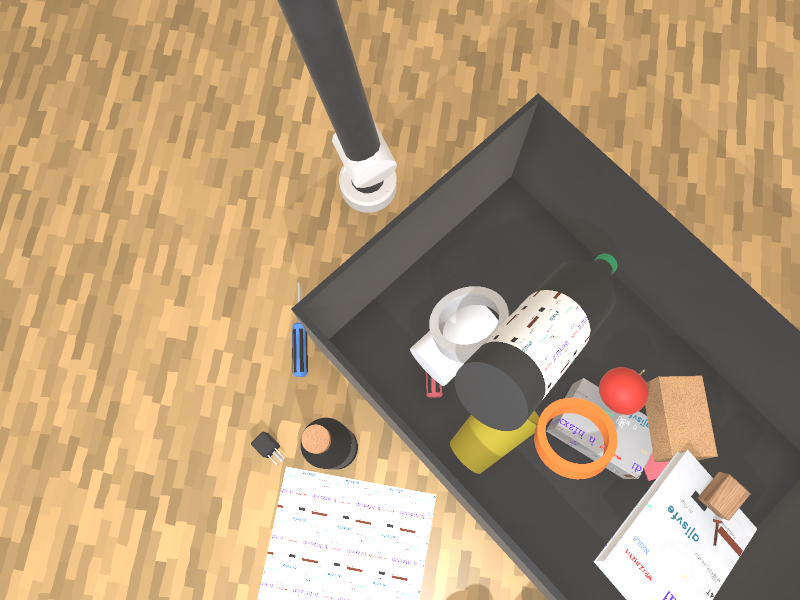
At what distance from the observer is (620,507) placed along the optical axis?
0.928m

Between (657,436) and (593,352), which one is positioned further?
(593,352)

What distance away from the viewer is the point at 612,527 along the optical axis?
3.023ft

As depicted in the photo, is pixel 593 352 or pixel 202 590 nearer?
pixel 202 590

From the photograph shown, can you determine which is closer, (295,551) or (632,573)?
(632,573)

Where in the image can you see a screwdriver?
[299,346]

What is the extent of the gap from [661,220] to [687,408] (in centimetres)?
23.6

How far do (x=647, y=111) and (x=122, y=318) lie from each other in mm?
861

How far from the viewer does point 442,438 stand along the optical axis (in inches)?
37.48

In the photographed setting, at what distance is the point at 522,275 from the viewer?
101.0 centimetres

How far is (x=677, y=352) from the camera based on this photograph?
98.0cm

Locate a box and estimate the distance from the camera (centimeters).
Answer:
(592, 437), 88.7 centimeters

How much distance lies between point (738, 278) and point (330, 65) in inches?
20.09

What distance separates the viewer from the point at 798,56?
1.100 meters

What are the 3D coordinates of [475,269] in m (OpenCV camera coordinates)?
(0.112, -0.045, 1.012)

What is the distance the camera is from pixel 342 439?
31.48 inches

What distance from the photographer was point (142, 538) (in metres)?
0.925

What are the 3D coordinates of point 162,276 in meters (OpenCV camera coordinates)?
(-0.352, -0.035, 1.016)

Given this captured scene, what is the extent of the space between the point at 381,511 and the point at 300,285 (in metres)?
0.341
